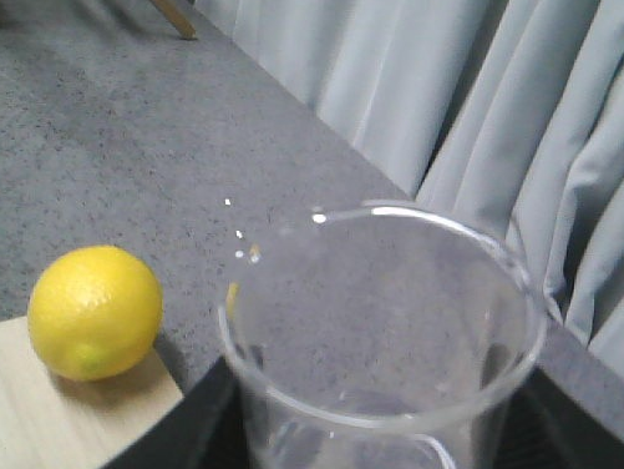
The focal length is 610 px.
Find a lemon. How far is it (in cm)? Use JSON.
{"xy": [96, 301], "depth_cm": 29.5}
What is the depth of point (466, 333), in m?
0.115
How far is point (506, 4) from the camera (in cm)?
55.0
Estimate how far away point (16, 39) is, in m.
0.645
